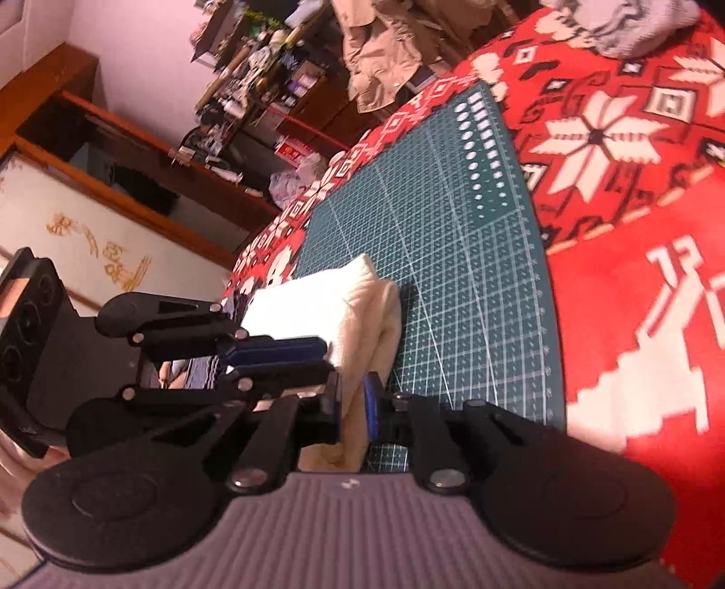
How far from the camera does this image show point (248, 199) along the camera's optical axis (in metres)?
2.31

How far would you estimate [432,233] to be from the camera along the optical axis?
21.7cm

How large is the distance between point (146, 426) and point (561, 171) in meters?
0.25

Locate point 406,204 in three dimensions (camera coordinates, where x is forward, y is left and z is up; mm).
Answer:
(260, -43, 76)

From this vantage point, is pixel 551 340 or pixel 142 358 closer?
pixel 551 340

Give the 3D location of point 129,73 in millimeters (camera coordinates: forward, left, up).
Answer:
(1813, 1822, 1840)

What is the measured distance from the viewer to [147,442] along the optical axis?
61 mm

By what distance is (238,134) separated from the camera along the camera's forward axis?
2.17 m

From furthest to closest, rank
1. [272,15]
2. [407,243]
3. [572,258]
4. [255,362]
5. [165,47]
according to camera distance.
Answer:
[165,47] > [272,15] > [407,243] > [255,362] > [572,258]

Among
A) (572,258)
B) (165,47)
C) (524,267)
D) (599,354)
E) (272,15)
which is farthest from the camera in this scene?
(165,47)

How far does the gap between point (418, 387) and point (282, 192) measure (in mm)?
2319

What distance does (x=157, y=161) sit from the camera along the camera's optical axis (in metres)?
2.30

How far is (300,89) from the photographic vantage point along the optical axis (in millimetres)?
1638

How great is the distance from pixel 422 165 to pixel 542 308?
0.18 metres

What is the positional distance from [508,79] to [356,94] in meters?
0.84

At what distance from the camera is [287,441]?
73 millimetres

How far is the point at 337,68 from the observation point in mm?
1426

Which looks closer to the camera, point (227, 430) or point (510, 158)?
point (227, 430)

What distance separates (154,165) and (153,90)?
666 mm

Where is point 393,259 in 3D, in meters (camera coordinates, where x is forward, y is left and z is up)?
(0.241, -0.030, 0.029)

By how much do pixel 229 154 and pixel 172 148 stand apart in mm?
448

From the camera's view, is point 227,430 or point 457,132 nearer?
point 227,430

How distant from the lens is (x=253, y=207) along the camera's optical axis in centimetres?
245.3
